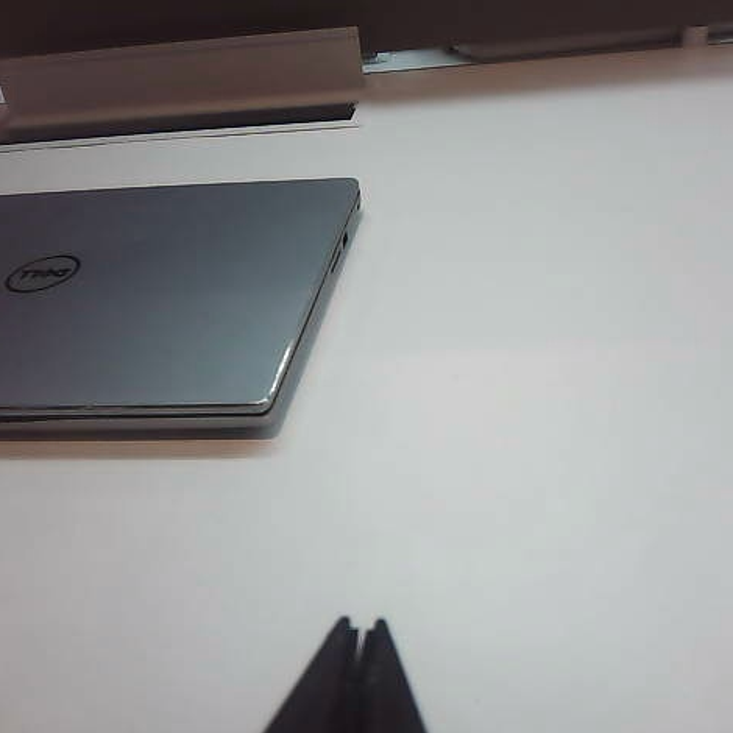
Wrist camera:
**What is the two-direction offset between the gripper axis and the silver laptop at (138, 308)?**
144 mm to the left, 79 mm down

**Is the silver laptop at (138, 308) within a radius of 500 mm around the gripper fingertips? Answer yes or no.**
yes

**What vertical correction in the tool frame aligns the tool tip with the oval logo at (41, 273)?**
80 mm down

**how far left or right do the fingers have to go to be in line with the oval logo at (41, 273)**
215 mm to the left

